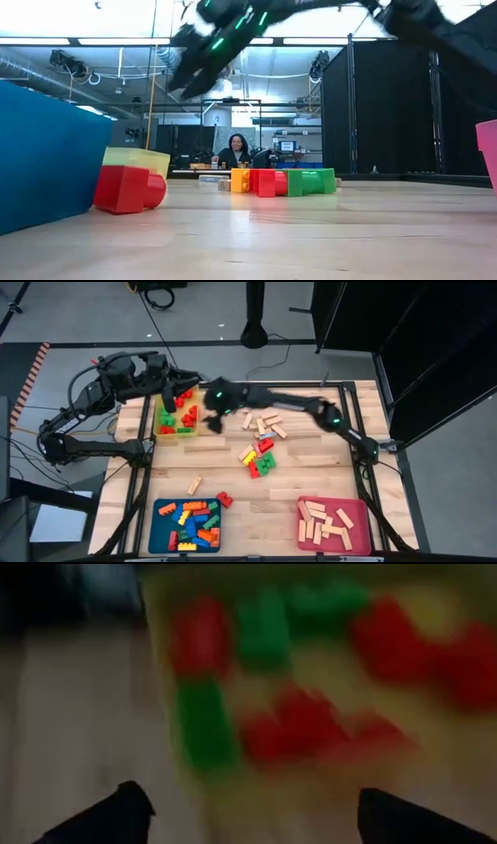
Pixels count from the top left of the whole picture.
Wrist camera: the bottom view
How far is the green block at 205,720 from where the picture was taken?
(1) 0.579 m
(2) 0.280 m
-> 2
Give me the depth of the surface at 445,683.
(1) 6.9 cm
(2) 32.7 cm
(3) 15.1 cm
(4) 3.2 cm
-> 2
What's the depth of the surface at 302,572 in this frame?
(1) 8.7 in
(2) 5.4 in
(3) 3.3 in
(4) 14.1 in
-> 4
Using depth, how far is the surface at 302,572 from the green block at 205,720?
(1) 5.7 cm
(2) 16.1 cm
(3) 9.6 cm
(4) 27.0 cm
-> 2
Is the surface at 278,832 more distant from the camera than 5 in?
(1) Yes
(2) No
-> 1
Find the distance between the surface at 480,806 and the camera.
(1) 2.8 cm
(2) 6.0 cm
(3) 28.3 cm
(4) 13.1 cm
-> 3
